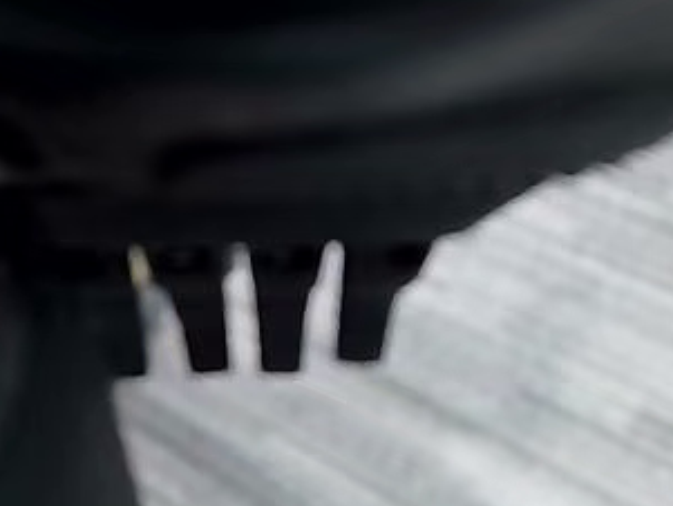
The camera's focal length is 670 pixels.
Relative to the camera, the spot at (x=544, y=175) sits at a depth of seven centimetres.
In this image, the depth of the spot at (x=150, y=390) is roughly sixty centimetres.
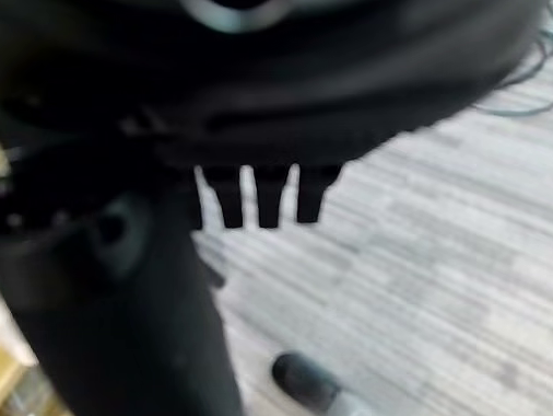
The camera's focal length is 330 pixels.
Relative to the camera, the spot at (x=517, y=334) sits at a depth of forty-eight centimetres.
In this image, the depth of the spot at (x=92, y=355) is roughly seven centimetres.
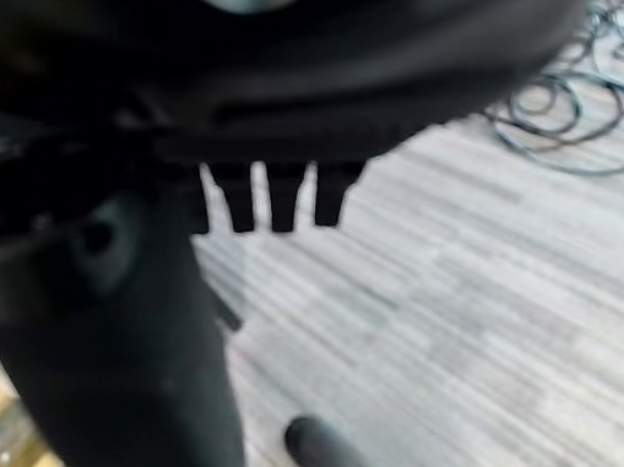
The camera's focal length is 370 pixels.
Relative to the camera, the spot at (x=327, y=220) sits at a depth of fourteen centimetres.
In this image, the depth of the spot at (x=206, y=130) is roughly nine centimetres.
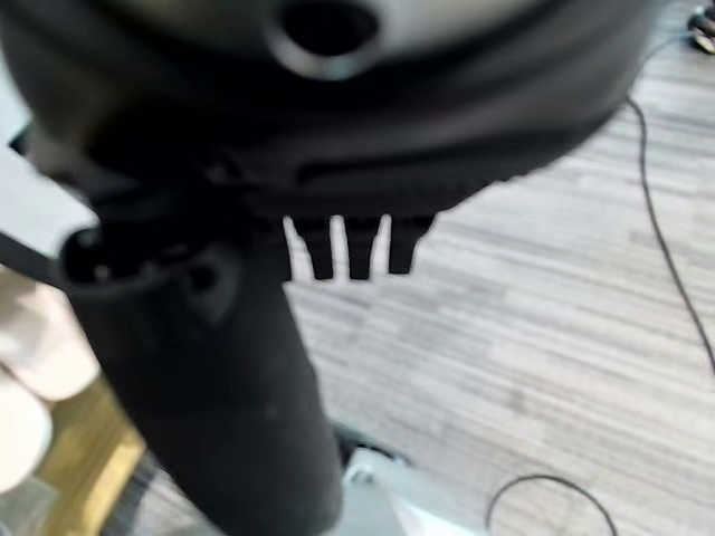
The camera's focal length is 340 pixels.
Relative to the camera, the spot at (x=320, y=463) sits at a depth of eleven centimetres.
In this image, the depth of the spot at (x=408, y=212) is roughly eight centimetres.
